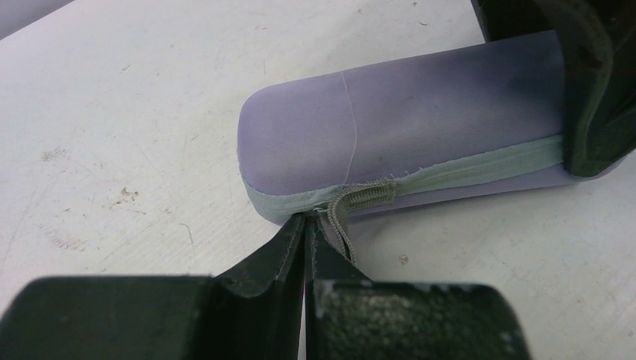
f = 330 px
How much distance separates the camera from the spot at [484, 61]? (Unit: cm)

13.7 cm

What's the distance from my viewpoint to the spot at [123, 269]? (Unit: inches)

7.6 in

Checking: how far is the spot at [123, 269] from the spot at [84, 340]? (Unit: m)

0.191 m

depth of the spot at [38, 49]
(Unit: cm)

35.7 cm

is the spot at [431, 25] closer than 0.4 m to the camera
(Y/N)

Y

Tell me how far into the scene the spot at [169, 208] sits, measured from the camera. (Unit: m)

0.209 m

